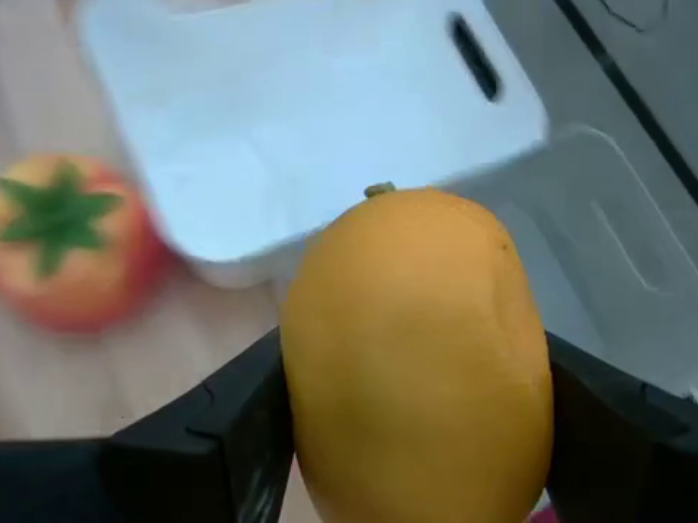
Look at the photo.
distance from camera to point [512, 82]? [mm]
257 mm
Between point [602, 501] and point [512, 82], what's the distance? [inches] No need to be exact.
9 in
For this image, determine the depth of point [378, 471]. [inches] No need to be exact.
3 in
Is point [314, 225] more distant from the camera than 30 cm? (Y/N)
N
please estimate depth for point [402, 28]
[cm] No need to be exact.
31 cm
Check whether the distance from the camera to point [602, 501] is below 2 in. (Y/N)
N
